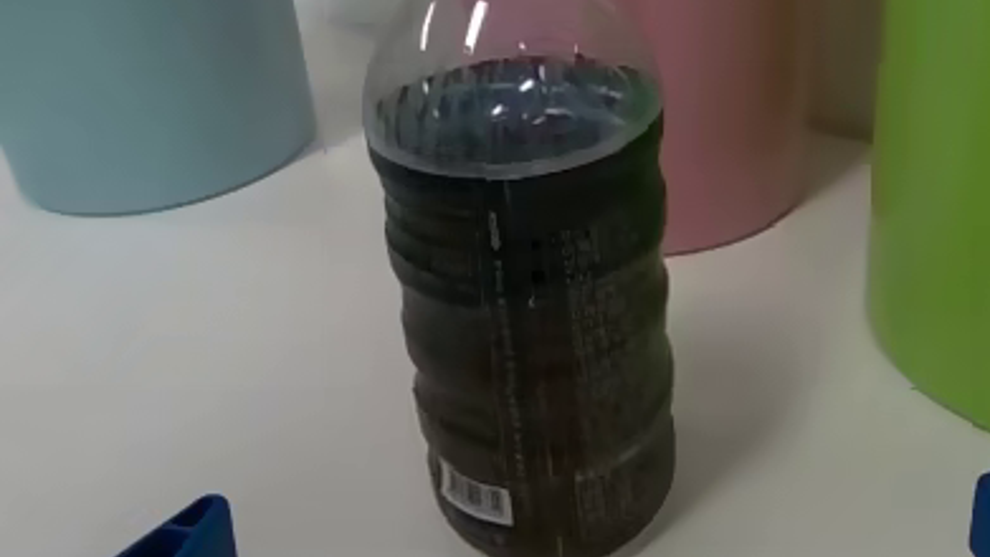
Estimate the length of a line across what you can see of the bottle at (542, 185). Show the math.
True span ≈ 6.1 cm
Edge pixels: (389, 214), (660, 163)
Apparent span = √((660 − 389)² + (214 − 163)²) = 276 px
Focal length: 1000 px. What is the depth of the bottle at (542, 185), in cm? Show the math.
Distance from the camera = focal length × true span / apparent span = 1000 × 6.1 / 276 = 22.1 cm
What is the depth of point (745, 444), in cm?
30.1
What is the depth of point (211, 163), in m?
0.460
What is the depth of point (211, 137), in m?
0.455
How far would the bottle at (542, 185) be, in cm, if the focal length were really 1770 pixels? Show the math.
Distance from the camera = focal length × true span / apparent span = 1770 × 6.1 / 276 = 39.1 cm
